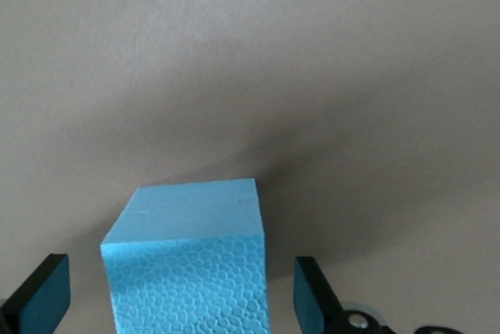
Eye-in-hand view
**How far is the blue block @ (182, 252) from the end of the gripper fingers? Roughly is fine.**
4 cm

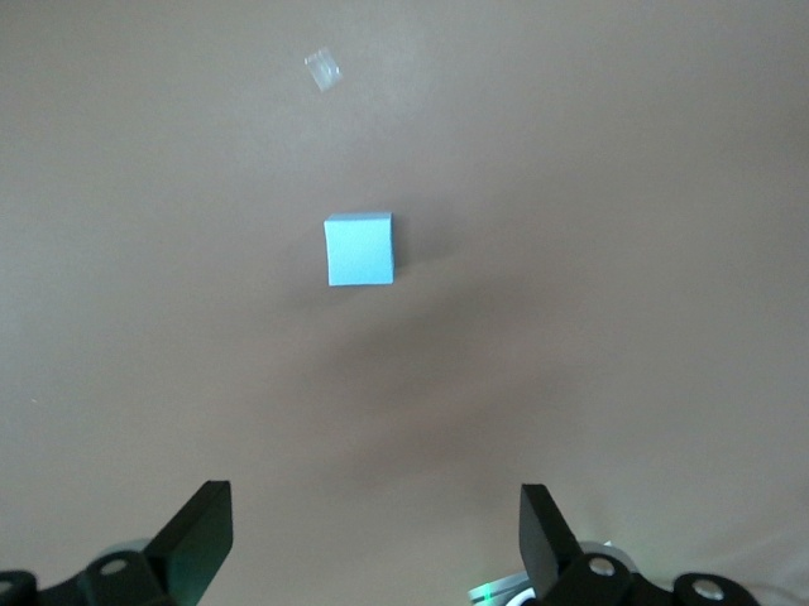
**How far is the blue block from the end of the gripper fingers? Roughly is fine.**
31 cm

